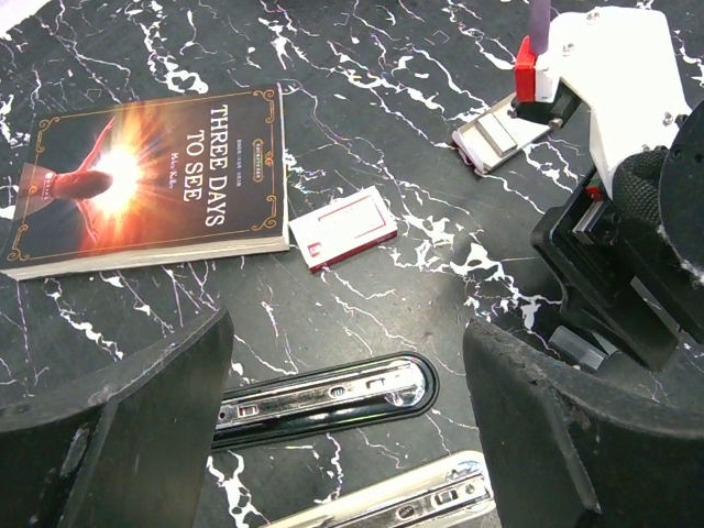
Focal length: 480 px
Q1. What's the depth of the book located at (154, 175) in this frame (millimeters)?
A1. 363

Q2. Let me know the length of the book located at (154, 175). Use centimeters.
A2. 20.8

